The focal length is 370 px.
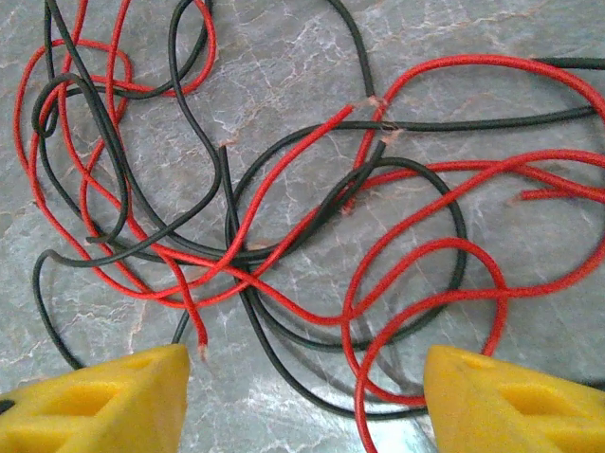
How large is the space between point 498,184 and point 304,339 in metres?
0.092

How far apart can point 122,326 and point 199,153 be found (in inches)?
3.92

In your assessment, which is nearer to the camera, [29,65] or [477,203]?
[477,203]

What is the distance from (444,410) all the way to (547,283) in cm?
6.4

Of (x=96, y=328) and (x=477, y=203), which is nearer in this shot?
(x=477, y=203)

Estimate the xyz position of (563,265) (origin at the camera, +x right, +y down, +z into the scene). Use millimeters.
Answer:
(85, 13, 119)

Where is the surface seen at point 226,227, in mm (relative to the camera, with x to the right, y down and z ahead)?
(-34, 1, 166)

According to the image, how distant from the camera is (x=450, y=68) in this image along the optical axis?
135mm

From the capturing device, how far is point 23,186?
0.231 m

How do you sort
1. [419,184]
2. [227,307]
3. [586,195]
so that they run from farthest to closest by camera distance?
[227,307] > [419,184] > [586,195]

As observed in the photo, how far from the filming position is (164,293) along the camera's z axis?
17.4 cm

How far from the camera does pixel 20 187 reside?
0.761 ft

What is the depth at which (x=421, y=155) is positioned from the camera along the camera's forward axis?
13.8cm

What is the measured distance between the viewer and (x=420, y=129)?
0.133 metres

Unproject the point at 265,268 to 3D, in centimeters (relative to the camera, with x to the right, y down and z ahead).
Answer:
(-1.5, 1.7, 15.4)

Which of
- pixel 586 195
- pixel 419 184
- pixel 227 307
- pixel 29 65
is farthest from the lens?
pixel 29 65

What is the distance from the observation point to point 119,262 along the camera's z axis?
7.55 inches

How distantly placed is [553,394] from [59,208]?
0.245m

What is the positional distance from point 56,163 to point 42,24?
0.294ft

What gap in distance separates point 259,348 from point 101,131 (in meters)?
0.116

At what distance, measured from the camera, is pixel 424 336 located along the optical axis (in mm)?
136

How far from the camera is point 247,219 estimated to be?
5.59 inches

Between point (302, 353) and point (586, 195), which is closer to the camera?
point (586, 195)
